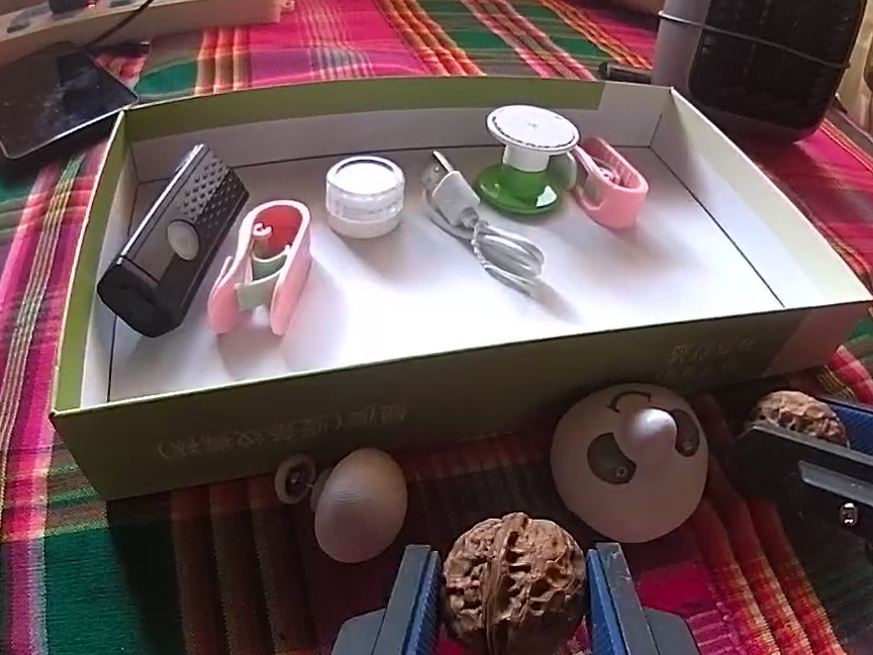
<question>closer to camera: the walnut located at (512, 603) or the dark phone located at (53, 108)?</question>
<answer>the walnut</answer>
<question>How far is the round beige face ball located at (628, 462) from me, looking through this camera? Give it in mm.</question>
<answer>approximately 144mm</answer>
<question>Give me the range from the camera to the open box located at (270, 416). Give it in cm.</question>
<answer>approximately 12.8cm</answer>
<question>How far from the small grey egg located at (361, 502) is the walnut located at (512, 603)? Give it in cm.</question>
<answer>approximately 3.9cm</answer>
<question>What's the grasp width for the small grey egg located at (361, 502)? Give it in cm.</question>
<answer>approximately 2.0cm</answer>
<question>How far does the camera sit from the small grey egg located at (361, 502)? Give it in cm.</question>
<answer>approximately 12.5cm</answer>
